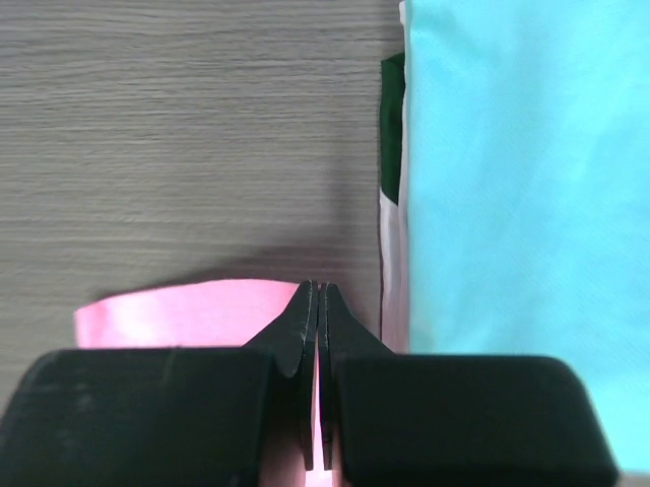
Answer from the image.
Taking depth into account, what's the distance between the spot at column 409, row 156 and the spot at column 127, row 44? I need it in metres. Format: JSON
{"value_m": 0.17}
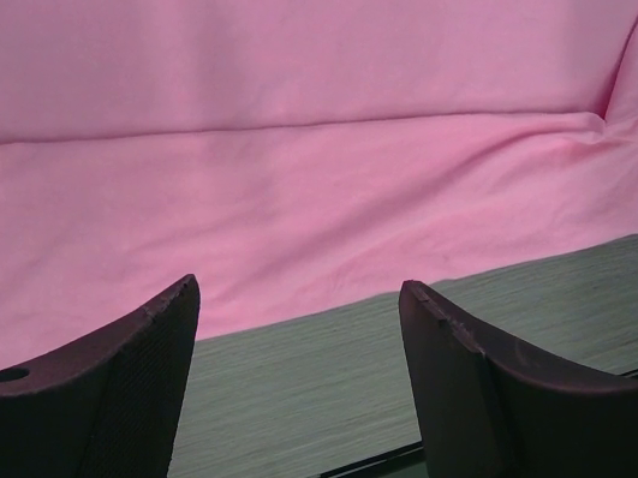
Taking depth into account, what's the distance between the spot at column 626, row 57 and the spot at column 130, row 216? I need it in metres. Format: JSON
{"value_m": 0.34}
